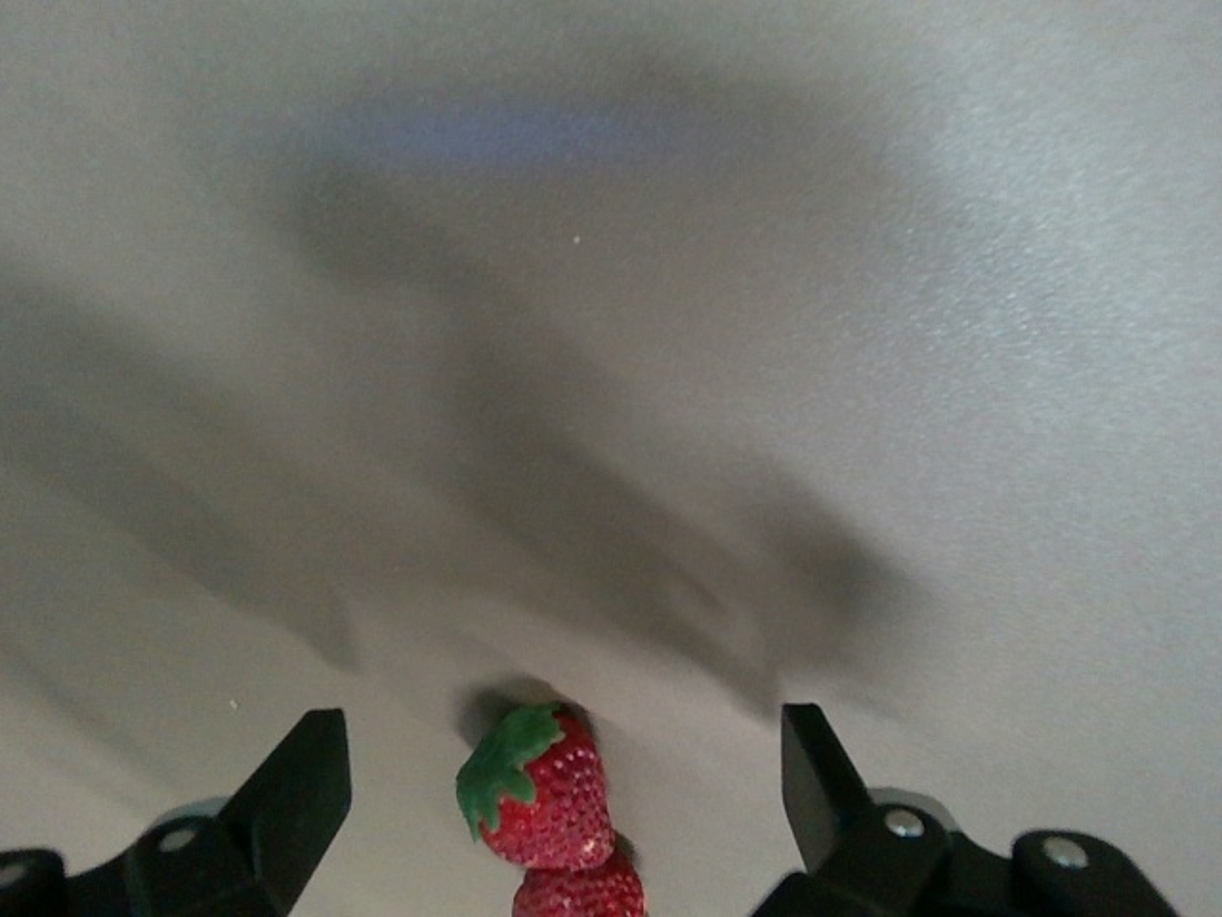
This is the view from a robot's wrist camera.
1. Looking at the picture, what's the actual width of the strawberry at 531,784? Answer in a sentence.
Measured across, the strawberry at 531,784 comes to 3.3 centimetres.
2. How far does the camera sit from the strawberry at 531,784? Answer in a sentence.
The z-distance from the camera to the strawberry at 531,784 is 15.9 centimetres.
